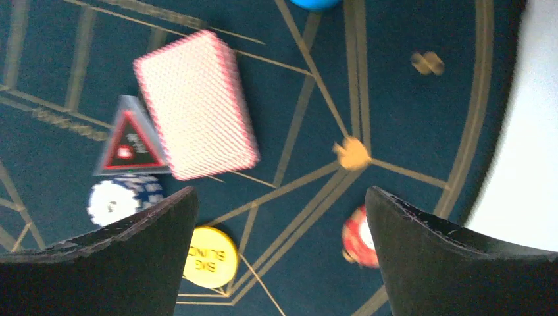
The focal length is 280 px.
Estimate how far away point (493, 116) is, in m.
0.191
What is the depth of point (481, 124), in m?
0.192
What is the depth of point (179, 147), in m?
0.213
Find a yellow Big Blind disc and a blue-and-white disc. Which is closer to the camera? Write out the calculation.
Yellow Big Blind disc: pixel (212, 261), depth ≈ 22.8 cm
Blue-and-white disc: pixel (124, 194), depth ≈ 20.4 cm
Comparison: 20.4 < 22.8
Closer: blue-and-white disc
